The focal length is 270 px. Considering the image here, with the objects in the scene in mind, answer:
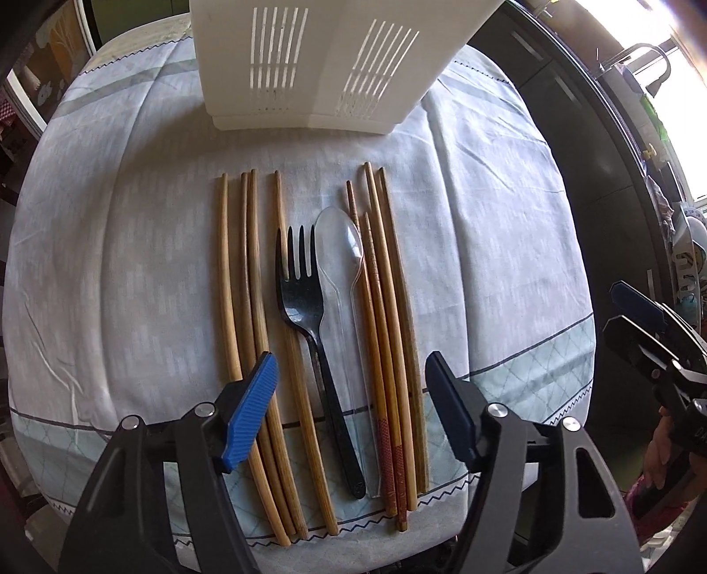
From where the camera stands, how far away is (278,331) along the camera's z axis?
0.458ft

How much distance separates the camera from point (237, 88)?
0.361 ft

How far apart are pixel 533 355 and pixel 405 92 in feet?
0.734

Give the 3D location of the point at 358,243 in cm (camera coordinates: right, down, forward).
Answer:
(0.4, -2.7, 15.9)

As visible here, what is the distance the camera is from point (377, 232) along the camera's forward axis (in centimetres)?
16.1

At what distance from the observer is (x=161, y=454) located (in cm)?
5.5

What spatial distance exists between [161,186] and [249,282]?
0.088 meters

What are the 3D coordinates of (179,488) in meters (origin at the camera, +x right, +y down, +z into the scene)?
(-0.104, 0.121, 0.106)

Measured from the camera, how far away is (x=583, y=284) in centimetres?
23.5

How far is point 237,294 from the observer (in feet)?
0.447

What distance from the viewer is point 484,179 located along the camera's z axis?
0.657 ft

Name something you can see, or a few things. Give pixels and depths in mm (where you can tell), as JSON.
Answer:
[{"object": "black plastic fork", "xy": [305, 305], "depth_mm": 143}, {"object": "white slotted holder", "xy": [309, 66], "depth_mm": 104}, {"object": "clear plastic spoon", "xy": [340, 247]}, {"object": "tablecloth", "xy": [486, 247], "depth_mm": 188}]

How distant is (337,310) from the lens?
0.151m

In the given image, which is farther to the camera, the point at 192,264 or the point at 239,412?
the point at 192,264

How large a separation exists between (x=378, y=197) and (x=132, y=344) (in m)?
0.175

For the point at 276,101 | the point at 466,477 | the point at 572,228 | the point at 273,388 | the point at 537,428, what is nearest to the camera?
the point at 537,428

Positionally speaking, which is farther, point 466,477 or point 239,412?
point 466,477

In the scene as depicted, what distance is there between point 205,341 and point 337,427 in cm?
8.6
